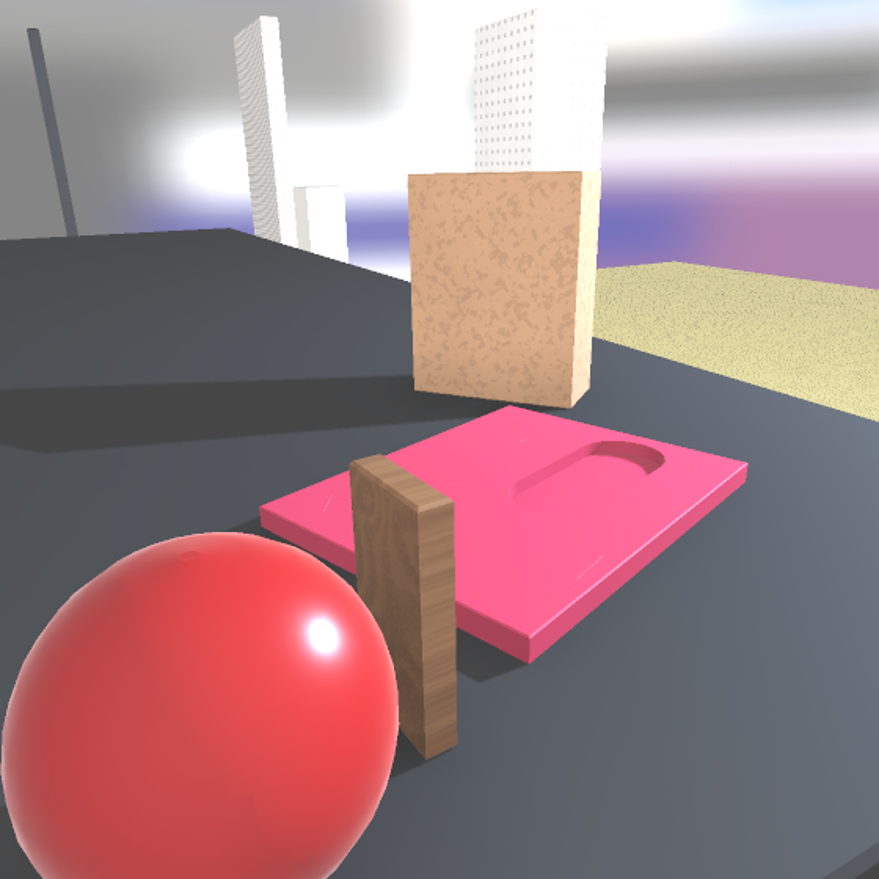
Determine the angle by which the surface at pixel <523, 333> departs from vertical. 0 deg
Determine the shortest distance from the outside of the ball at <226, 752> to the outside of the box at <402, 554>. 1.0 cm
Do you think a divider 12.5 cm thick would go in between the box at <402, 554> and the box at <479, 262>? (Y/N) Y
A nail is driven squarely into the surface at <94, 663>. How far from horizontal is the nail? 53 deg
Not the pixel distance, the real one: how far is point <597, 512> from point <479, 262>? 18.2 cm
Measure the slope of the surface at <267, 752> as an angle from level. 63 deg
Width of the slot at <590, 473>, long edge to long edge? 3.7 cm
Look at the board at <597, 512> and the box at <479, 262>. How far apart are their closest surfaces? 3.0 cm
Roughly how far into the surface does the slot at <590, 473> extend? 0.6 cm
